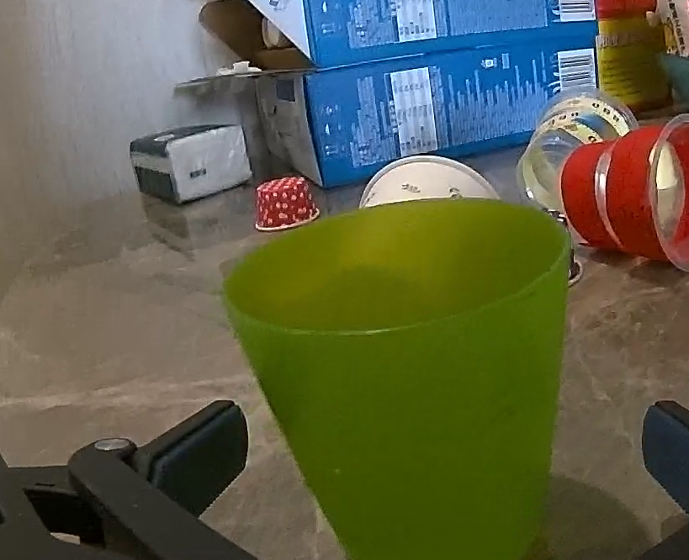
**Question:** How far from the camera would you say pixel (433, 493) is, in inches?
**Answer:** approx. 5 inches

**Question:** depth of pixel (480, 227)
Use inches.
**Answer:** approx. 6 inches

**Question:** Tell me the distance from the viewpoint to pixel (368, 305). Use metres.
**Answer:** approx. 0.16 metres

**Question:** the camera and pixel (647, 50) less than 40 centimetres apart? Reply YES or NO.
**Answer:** NO

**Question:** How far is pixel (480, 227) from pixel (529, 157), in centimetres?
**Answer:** approx. 25 centimetres

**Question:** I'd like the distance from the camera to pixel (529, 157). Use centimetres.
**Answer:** approx. 38 centimetres

